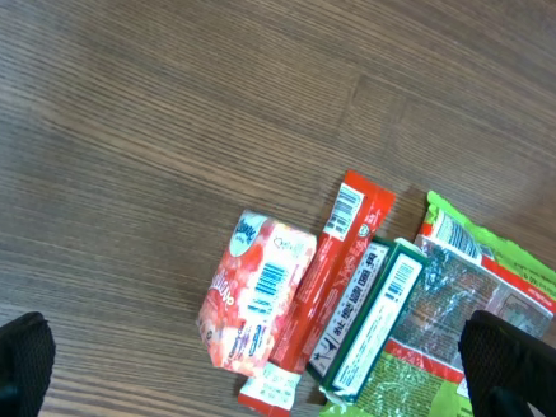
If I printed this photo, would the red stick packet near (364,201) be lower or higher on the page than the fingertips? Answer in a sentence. In the photo, the red stick packet near (364,201) appears higher than the fingertips.
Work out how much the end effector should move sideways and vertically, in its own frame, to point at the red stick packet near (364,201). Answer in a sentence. The gripper should go 6 centimetres to the right and 5 centimetres down.
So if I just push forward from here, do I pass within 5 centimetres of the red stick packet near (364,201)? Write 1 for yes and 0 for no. 0
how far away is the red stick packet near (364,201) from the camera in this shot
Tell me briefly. Approximately 25 centimetres.
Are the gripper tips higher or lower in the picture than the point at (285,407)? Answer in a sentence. The gripper tips are higher in the picture.
